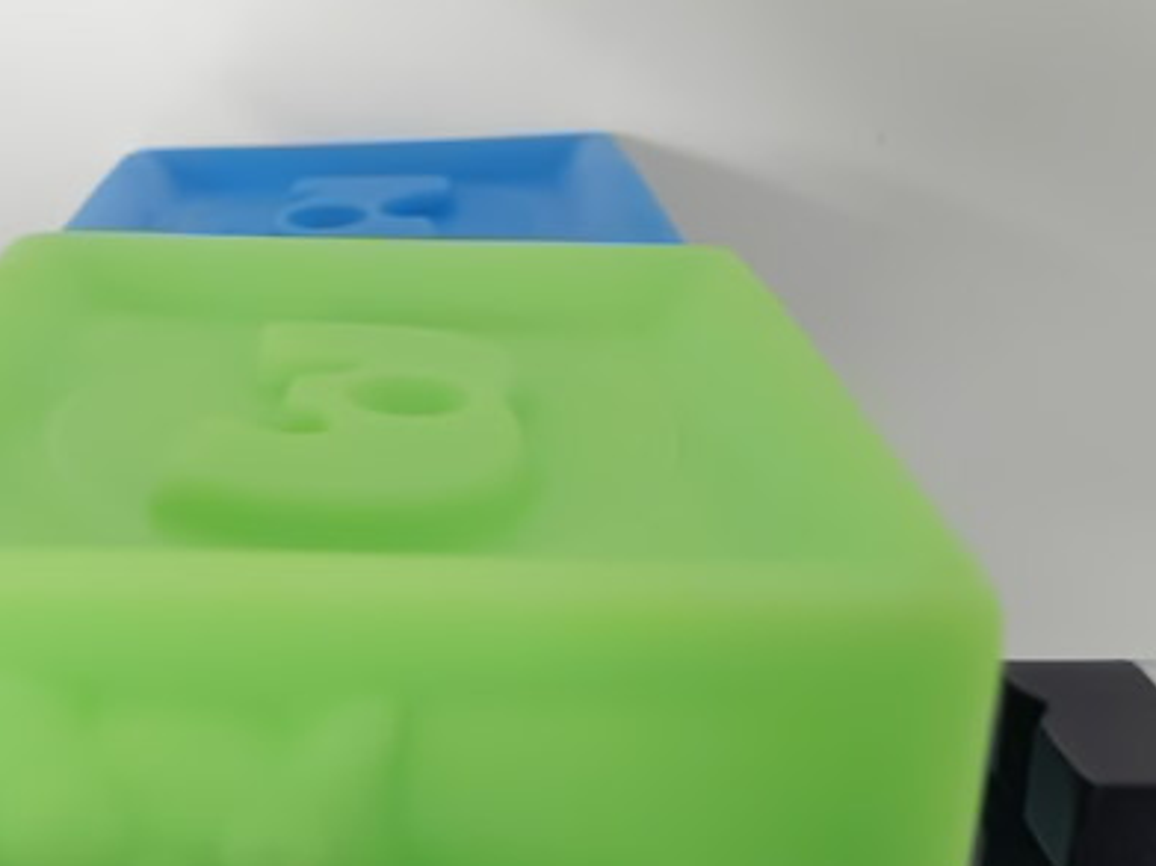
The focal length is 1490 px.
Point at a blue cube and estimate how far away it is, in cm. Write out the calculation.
Position in the image: (524, 187)
Edge pixels: (99, 187), (648, 187)
Span in pixels = 648 - 99 = 549 px
Real span ~ 5.5 cm
Distance from the camera = focal length * real span / span in pixels = 1490 * 5.5 / 549 = 14.9 cm
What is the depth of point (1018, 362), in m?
0.169
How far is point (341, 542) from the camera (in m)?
0.075
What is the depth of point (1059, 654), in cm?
17.7
